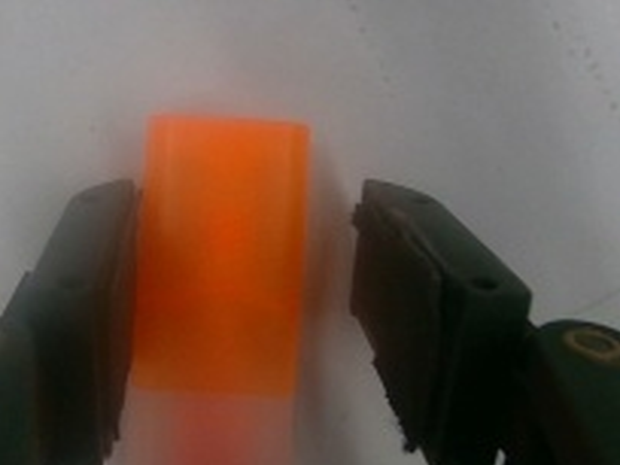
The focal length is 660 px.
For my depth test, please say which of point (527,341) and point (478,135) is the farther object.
Point (478,135).
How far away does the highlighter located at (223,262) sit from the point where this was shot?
0.094 m.
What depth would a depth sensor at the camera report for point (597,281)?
0.122 m.
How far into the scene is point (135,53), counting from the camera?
0.105 m.
